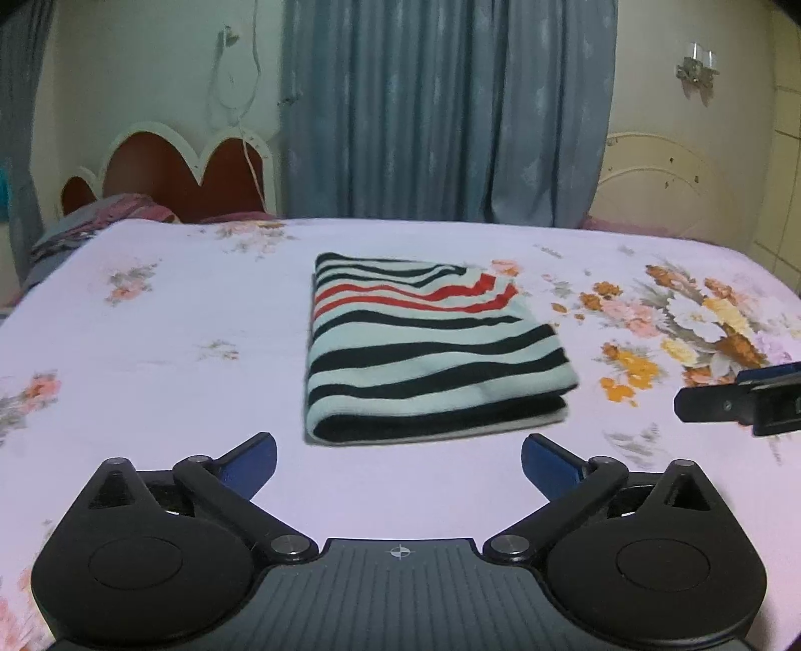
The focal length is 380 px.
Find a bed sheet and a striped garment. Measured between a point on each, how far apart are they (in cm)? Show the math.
Bed sheet: pixel (175, 400), depth ≈ 29.6 cm
Striped garment: pixel (425, 350), depth ≈ 31.8 cm
Difference across the image ≈ 23.1 cm
Depth difference = 31.8 − 29.6 = 2.2 cm
Total distance = √(difference across the image² + depth difference²) = √(23.1² + 2.2²) = 23.2 cm
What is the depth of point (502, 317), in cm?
37.5
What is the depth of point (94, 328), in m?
0.38
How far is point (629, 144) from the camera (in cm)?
159.2
